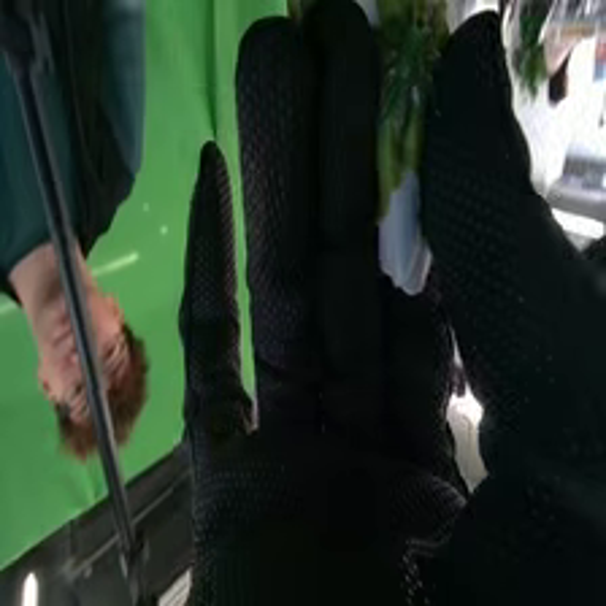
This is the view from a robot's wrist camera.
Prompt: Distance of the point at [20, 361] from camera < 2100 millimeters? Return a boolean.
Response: True

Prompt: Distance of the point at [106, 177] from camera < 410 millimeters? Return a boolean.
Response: False

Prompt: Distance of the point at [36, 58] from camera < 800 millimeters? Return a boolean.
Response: True

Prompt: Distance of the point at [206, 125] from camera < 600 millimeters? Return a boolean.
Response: False

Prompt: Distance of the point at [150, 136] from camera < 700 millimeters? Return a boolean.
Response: False

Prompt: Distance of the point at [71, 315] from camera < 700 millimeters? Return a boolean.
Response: True

